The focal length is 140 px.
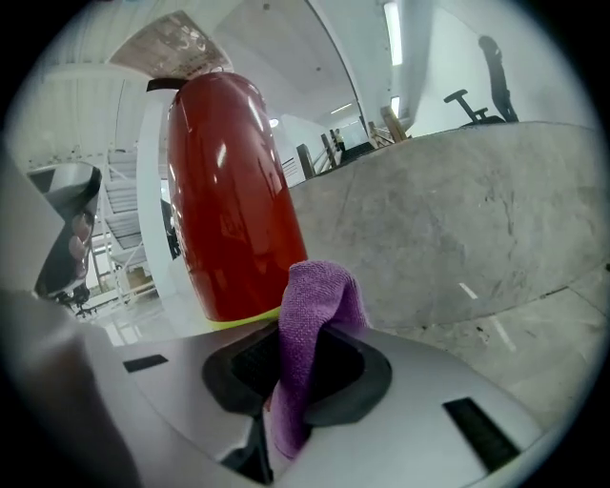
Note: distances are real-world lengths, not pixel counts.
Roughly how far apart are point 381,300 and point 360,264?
0.237 ft

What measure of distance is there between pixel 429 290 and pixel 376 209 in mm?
149

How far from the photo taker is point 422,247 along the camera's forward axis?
16.6 cm

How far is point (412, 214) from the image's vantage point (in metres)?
0.164

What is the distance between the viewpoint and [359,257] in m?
0.217

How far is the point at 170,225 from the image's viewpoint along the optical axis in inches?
51.96

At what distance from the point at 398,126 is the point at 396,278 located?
2.180 meters

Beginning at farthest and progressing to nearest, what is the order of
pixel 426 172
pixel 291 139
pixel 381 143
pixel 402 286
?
1. pixel 381 143
2. pixel 291 139
3. pixel 402 286
4. pixel 426 172

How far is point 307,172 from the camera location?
204.3cm

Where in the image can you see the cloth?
[312,310]

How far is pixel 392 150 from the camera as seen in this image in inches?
6.07

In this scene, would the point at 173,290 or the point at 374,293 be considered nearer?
the point at 374,293

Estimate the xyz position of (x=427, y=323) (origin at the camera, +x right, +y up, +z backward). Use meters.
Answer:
(0.208, -0.129, -0.177)

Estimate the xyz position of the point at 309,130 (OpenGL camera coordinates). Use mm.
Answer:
(166, 2719, -2820)

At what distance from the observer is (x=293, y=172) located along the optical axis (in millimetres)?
6328

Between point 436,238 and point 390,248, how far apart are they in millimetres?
66

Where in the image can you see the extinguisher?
[229,190]

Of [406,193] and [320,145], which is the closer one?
[406,193]

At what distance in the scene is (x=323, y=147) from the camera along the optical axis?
3.443 metres
